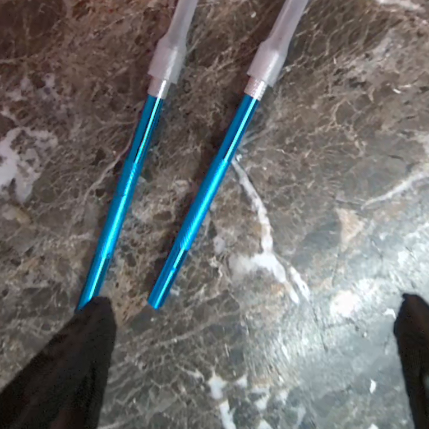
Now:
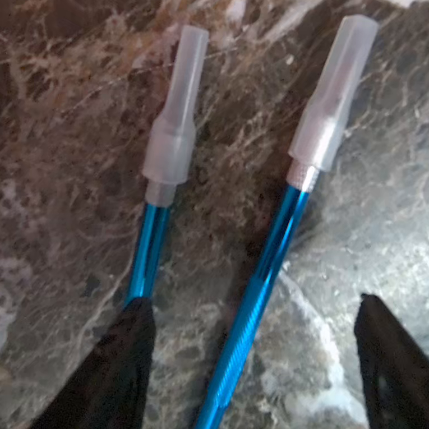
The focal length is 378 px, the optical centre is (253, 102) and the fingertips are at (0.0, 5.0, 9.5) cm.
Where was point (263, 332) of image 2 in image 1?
[218, 205]
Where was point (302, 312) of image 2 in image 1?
[247, 192]
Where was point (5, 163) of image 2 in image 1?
[50, 61]
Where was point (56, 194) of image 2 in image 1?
[83, 88]
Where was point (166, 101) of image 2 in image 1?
[169, 28]
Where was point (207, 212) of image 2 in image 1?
[187, 113]
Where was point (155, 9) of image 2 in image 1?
out of view
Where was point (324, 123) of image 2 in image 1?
[272, 54]
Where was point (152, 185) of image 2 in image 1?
[153, 82]
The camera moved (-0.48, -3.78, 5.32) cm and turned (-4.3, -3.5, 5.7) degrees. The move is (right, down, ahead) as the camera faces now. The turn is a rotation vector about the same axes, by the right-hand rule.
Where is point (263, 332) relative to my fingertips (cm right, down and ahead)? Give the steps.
Same point in image 1: (218, 205)
Lens distortion: small
With the camera's turn undone = (218, 205) rotated by (4.3, 3.5, -5.7) degrees = (250, 177)
Shift in y = 177 − 332 = -155 px
Pixels from centre = 177 − 102 = 75 px
Depth = (focal length × move down − pixels from centre × move ahead) / shift = (378 × (-3.78) − 75 × 5.32) / (-155) = (-1428.84 − 399) / (-155) = -1827.84 / (-155) = 11.8 cm
Right of the camera ≈ 0.3 cm
Down from the camera ≈ 6.7 cm
Offset = (right, down, depth) − fingertips = (0.3, 6.7, 11.8) − (0.0, 5.0, 9.5) = (0.3, 1.7, 2.3) cm
Between the fingers? no
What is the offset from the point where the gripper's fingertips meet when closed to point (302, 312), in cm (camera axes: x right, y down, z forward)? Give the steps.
Same point in image 1: (247, 192)
Lens distortion: small
With the camera's turn undone = (247, 192) rotated by (4.3, 3.5, -5.7) degrees = (277, 162)
Shift in y = 162 − 312 = -150 px
Pixels from centre = 162 − 102 = 60 px
Depth = (focal length × move down − pixels from centre × move ahead) / shift = (378 × (-3.78) − 60 × 5.32) / (-150) = (-1428.84 − 319.2) / (-150) = -1748.04 / (-150) = 11.7 cm
Right of the camera ≈ 1.5 cm
Down from the camera ≈ 6.1 cm
Offset = (right, down, depth) − fingertips = (1.5, 6.1, 11.7) − (0.0, 5.0, 9.5) = (1.5, 1.1, 2.2) cm
Between the fingers? no
